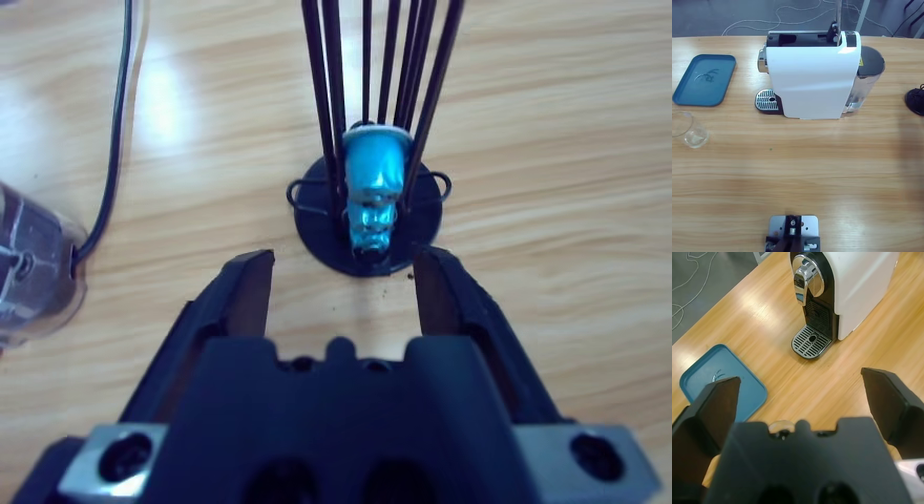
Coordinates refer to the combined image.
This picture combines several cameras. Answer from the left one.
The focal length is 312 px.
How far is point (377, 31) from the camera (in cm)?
29.4
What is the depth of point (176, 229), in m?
0.242
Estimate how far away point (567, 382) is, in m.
0.199
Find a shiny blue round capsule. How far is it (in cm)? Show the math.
Location: (374, 189)
Endpoints: (348, 188), (403, 188)
Size in the image = 403 − 348 = 55 px
True size ≈ 2.5 cm
Distance from the camera = focal length × true size ÷ size in the image = 312 × 2.5 ÷ 55 = 14.2 cm
